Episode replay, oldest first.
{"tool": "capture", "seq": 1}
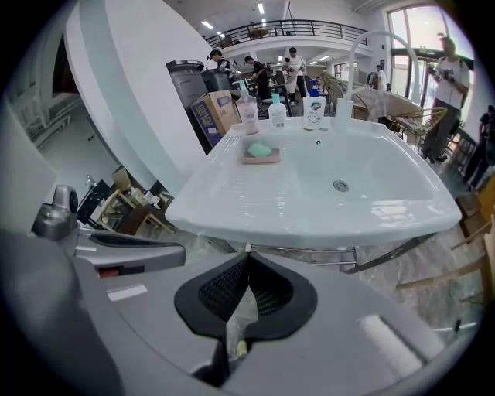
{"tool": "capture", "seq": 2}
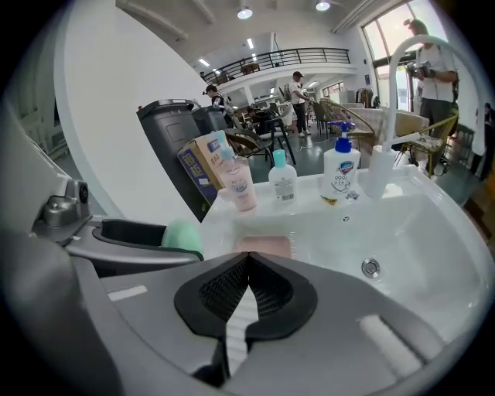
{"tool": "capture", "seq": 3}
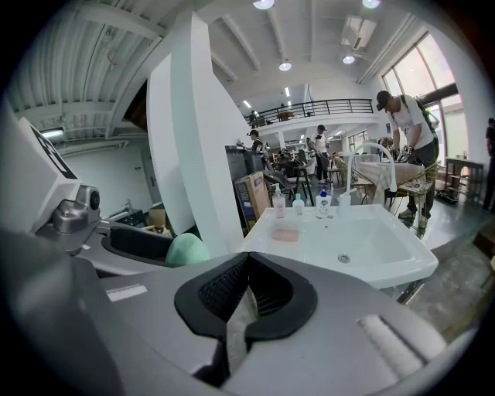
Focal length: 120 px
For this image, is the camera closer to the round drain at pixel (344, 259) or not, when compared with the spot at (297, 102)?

Yep

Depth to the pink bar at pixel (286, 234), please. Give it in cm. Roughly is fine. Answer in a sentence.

I'd estimate 55 centimetres.

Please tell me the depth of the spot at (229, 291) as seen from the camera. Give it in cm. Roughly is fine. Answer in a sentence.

I'd say 7 centimetres.

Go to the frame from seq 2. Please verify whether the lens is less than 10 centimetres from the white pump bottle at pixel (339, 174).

Nope

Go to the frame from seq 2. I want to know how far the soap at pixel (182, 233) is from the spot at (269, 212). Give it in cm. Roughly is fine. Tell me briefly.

About 21 centimetres apart.

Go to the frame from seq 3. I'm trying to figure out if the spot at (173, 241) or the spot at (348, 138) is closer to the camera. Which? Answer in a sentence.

The spot at (173, 241) is the nearer one.

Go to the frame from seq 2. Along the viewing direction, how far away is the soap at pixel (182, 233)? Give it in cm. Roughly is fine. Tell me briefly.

About 12 centimetres from the camera.

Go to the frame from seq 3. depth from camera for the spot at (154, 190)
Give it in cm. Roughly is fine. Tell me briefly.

Around 318 centimetres.

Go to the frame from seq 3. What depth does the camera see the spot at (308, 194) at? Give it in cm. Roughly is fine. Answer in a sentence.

The spot at (308, 194) sits about 228 centimetres away.

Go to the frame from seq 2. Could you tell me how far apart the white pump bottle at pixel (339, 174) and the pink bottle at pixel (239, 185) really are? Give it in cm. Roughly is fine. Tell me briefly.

Somewhere around 22 centimetres.

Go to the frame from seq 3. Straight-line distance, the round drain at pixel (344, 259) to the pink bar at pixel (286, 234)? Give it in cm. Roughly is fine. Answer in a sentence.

I'd say 32 centimetres.

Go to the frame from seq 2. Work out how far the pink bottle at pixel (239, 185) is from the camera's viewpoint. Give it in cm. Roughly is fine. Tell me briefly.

Maybe 26 centimetres.

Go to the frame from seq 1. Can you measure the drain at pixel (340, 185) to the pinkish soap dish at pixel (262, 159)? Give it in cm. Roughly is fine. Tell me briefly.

Looks like 32 centimetres.

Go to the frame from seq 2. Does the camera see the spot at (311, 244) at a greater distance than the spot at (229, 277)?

Yep

